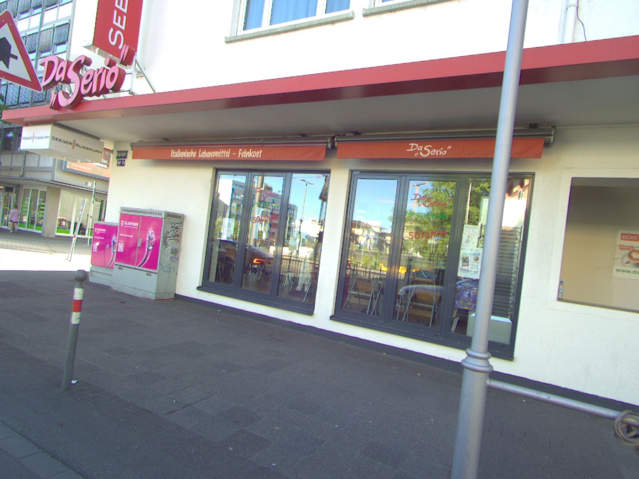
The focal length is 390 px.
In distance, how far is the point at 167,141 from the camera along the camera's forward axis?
8221 millimetres

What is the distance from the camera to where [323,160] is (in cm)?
629

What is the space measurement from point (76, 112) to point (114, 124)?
662 mm

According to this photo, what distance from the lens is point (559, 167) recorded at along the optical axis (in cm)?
500

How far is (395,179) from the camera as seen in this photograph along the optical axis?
618 centimetres

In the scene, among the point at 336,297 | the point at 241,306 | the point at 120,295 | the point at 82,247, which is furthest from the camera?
the point at 82,247

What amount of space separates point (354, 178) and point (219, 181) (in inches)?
116

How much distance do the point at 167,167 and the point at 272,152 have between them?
308cm

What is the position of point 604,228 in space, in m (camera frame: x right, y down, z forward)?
(4.62, -0.16, 6.49)

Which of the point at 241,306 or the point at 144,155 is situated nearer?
the point at 241,306

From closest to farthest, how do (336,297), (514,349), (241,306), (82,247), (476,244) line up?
(514,349)
(476,244)
(336,297)
(241,306)
(82,247)

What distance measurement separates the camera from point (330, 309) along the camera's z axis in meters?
6.42

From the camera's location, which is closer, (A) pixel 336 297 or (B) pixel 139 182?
(A) pixel 336 297

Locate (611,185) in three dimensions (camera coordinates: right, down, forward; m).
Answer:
(3.70, -0.66, 5.09)

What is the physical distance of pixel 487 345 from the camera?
536 cm

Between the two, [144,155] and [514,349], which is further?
[144,155]

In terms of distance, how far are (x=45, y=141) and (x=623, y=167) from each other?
33.6ft

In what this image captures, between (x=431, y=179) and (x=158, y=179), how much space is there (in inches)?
233

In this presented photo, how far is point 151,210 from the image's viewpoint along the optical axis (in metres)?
8.69

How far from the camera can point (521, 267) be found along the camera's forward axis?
527cm

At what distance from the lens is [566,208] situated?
198 inches

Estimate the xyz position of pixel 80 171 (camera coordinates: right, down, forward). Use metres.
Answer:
(-15.32, -4.14, 25.02)

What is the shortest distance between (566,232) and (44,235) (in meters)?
27.7
